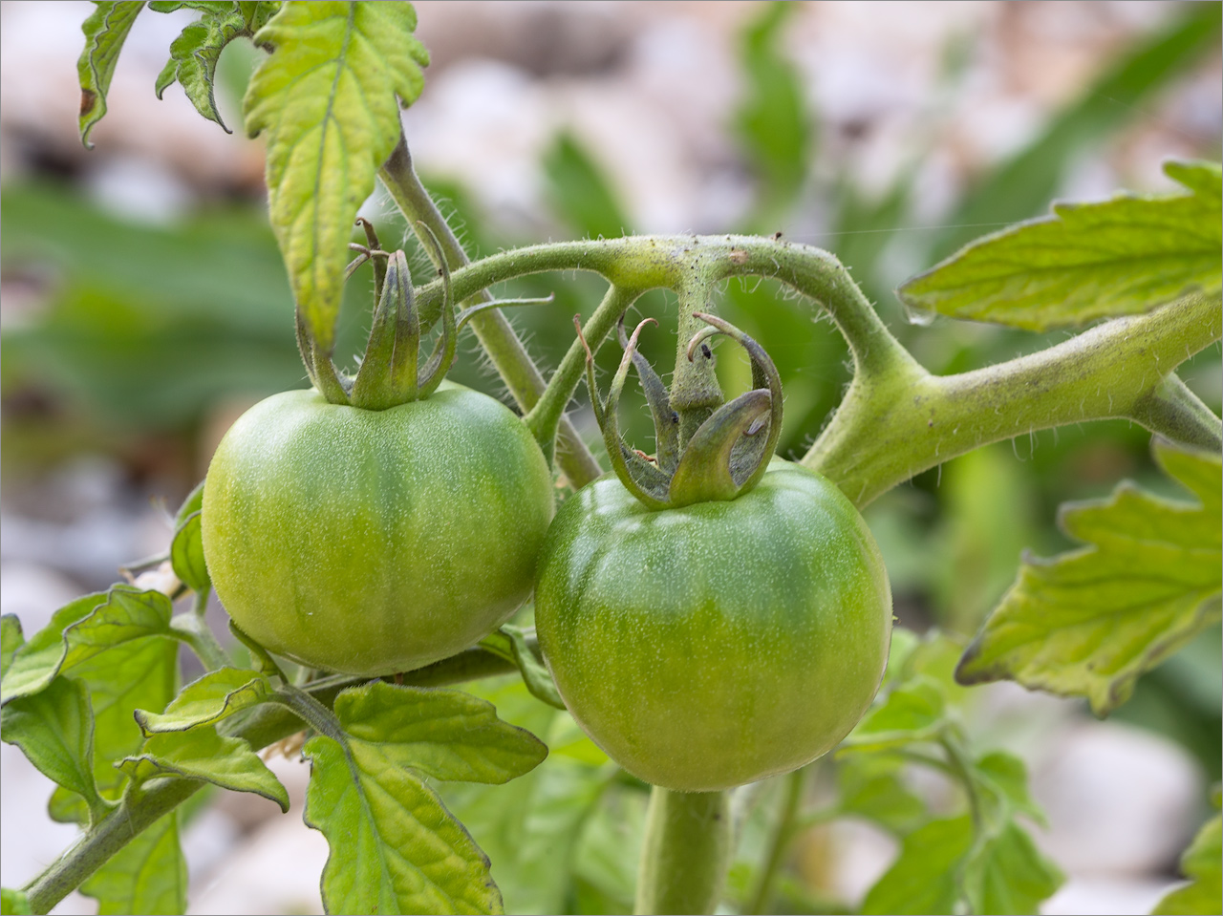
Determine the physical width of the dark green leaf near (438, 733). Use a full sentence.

The dark green leaf near (438, 733) is approximately 1.3 centimeters in width.

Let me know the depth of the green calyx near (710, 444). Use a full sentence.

Along the camera's viewing axis, the green calyx near (710, 444) is 25.7 centimeters out.

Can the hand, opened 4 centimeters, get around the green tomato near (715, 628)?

nope

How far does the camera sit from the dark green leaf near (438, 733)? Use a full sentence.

The dark green leaf near (438, 733) is at a depth of 27.5 centimeters.

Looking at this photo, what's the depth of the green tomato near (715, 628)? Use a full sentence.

From the viewpoint of this photo, the green tomato near (715, 628) is 25.2 centimeters away.

